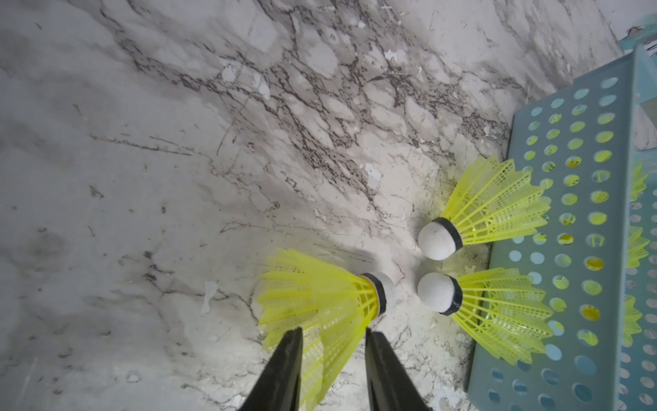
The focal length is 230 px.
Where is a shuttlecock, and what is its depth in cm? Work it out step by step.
Position in the image: (491, 301)
Edge pixels: (469, 334), (517, 270)
Apparent size = sqrt((517 - 469)^2 + (334 - 270)^2) = 80 px
Real size: about 6.2 cm
Depth = focal length * real size / apparent size = 230 * 6.2 / 80 = 17.8 cm
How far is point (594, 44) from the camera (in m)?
0.334
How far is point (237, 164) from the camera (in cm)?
12.8
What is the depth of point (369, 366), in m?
0.086
